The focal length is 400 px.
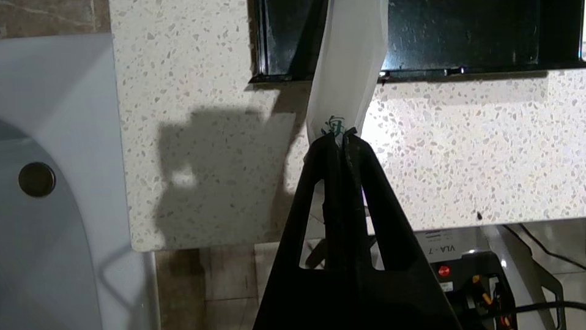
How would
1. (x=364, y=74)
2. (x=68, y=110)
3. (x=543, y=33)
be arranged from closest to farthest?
(x=364, y=74) < (x=543, y=33) < (x=68, y=110)

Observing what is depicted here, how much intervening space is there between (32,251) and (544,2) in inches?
42.67

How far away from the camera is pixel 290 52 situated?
0.278 metres

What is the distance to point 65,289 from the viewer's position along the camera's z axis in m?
0.937

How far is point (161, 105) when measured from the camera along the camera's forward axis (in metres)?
0.284

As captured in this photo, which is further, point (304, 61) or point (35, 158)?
point (35, 158)

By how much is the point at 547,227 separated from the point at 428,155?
109.5 centimetres

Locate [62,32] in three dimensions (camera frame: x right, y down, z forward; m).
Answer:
(-0.309, -0.178, 0.535)

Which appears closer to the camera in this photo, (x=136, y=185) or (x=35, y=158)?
(x=136, y=185)

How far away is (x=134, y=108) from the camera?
284mm

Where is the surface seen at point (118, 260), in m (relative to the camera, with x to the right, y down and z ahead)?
(-0.228, 0.124, 0.522)

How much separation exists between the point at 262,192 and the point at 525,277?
0.956m

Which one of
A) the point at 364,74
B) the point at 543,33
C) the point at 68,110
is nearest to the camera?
the point at 364,74

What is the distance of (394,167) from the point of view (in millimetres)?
285

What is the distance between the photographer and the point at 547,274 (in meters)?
1.096

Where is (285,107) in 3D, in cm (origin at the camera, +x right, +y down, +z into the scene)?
(-0.6, -4.1, 28.4)

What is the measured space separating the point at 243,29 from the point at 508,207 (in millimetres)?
232

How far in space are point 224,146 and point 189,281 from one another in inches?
14.16

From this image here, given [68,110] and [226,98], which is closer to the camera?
[226,98]

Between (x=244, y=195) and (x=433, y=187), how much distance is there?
13.8 centimetres

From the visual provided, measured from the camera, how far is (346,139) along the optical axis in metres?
0.116

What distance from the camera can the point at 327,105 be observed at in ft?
0.424

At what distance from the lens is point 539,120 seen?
282 mm
